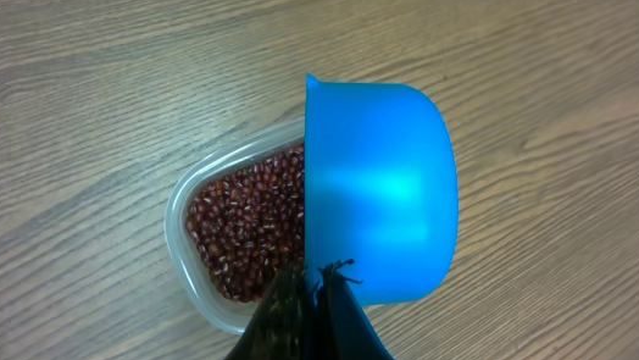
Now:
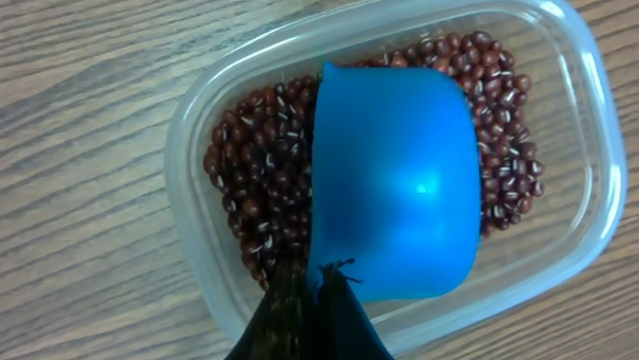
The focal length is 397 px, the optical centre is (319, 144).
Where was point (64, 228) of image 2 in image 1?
[90, 284]
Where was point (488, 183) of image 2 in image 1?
hidden
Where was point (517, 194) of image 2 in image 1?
hidden
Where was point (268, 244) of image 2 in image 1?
[225, 269]
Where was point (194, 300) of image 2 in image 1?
[181, 322]
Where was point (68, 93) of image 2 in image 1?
[91, 195]
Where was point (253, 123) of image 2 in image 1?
[210, 201]
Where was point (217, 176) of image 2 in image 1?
[193, 232]
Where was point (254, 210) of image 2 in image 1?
[215, 250]
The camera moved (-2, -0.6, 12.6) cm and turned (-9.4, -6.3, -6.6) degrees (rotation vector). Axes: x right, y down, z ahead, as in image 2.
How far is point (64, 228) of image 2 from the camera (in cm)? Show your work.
Match in image 1: (90, 284)
Lens distortion: small
Without the rotation = (90, 284) rotated by (9.4, 6.3, 6.6) degrees = (142, 187)
Shift in x = 142 - 64 = 78 px
Pixels from centre = 142 - 319 = -177 px
Depth = (focal length · move right - pixels from centre · move ahead) / shift = (397 · (-2) - (-177) · 12.6) / 78 = (-794 - (-2230.2)) / 78 = 1436.2 / 78 = 18.4 cm
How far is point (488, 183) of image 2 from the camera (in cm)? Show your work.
Match in image 1: hidden, so can't triangulate
Depth by eye ≈ 17.0 cm
